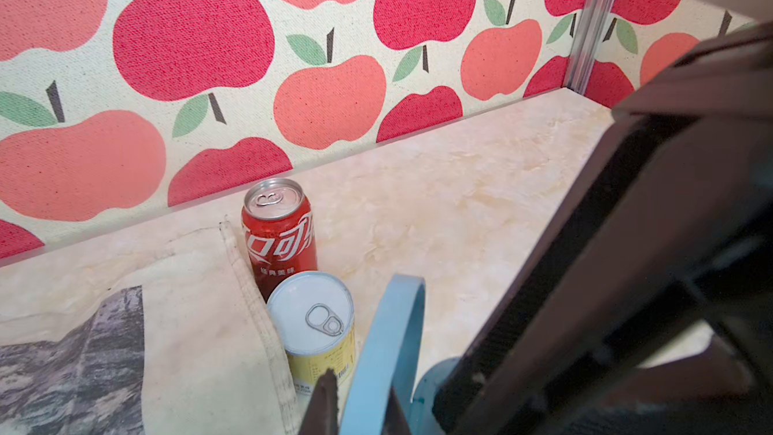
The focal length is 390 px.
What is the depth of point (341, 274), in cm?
43.0
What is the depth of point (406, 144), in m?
0.627
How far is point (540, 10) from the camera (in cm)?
70.5
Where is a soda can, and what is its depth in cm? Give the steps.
Pixel: (277, 224)
Edge pixels: (246, 243), (312, 232)
Size in the image = √((312 - 246)² + (243 - 232)²) = 67 px
Actual size ≈ 5.9 cm
Depth = focal length × actual size / size in the image = 390 × 5.9 / 67 = 34.3 cm
